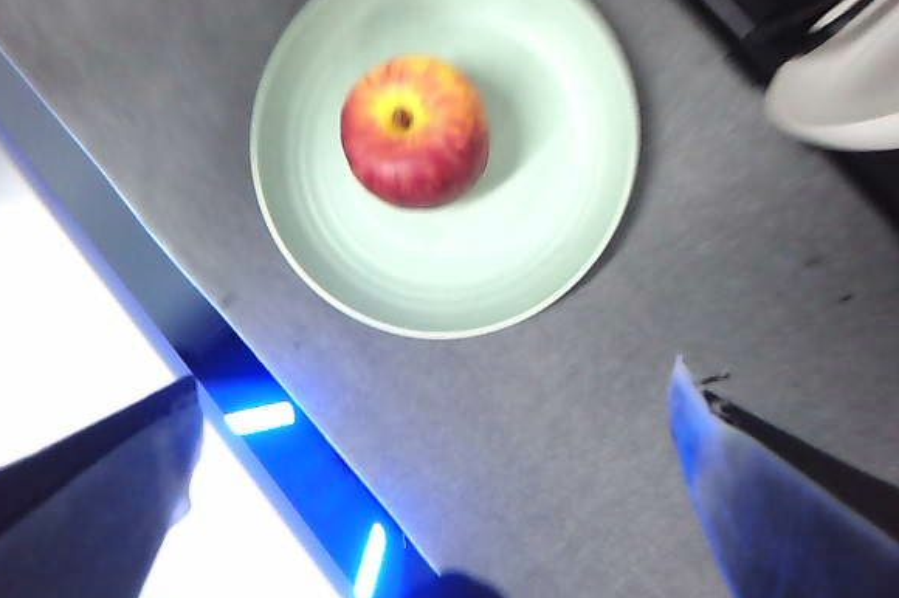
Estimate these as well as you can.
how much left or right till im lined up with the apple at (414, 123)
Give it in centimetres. left by 1 cm
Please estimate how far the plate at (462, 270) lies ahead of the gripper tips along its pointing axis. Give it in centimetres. 23 cm
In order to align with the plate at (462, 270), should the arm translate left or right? right
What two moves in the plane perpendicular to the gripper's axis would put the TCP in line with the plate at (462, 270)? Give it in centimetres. right by 1 cm / down by 7 cm
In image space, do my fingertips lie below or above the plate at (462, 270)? below
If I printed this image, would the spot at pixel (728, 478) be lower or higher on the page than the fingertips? lower
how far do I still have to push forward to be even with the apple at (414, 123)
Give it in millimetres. 200 mm
